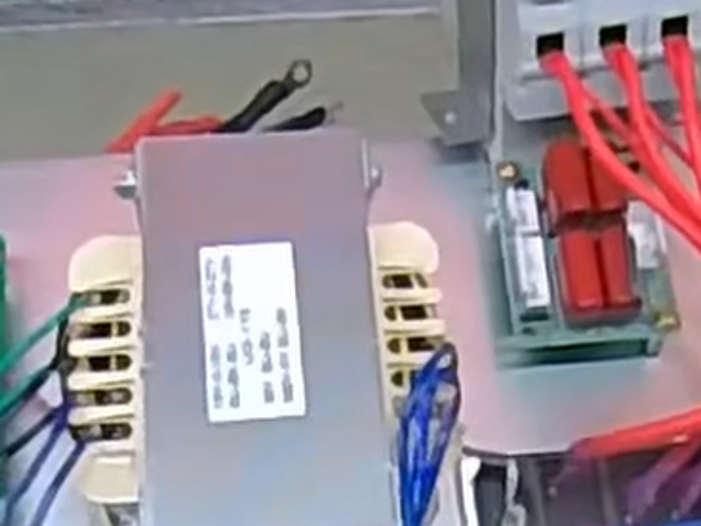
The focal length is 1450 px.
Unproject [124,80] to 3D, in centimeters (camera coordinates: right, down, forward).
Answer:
(-11.6, -9.4, 74.4)

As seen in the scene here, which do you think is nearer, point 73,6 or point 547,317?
point 547,317

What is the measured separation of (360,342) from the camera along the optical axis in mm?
323

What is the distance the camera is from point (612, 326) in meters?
0.39

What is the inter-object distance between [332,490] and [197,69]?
473 millimetres

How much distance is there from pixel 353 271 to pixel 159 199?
0.154ft

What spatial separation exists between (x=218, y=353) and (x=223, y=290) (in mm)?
15

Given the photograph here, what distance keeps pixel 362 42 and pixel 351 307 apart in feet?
1.49

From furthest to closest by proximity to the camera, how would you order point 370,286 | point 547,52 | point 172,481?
1. point 547,52
2. point 370,286
3. point 172,481

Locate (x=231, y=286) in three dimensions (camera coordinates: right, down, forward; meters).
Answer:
(-0.026, 0.005, 0.319)

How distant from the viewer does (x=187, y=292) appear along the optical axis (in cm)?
31.7

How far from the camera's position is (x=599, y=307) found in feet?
1.24

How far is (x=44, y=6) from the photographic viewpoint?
0.74 meters

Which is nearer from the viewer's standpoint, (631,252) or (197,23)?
(631,252)

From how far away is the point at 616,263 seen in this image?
0.38m

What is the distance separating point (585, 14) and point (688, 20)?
3.0cm

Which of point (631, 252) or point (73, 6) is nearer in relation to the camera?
point (631, 252)

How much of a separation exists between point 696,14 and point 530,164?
0.06 metres

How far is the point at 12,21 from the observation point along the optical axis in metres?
0.74

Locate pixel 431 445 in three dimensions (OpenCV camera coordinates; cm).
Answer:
(1.7, 3.8, 30.9)

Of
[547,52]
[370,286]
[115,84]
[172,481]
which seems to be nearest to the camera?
[172,481]

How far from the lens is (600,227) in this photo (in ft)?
1.28

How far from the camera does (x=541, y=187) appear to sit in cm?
40.3
